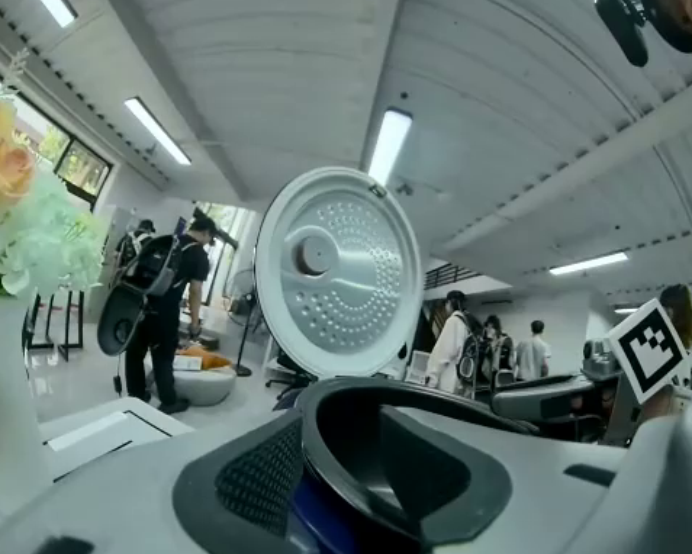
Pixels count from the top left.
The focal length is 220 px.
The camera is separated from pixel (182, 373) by 1.45 m.
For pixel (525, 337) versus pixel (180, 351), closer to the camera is pixel (180, 351).
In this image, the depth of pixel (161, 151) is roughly 2.55 m.
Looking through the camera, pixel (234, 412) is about 1.56 m away.
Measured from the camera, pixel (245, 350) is 3.41 m away.
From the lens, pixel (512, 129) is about 1.44 m away.
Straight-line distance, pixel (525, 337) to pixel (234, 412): 5.96 m.
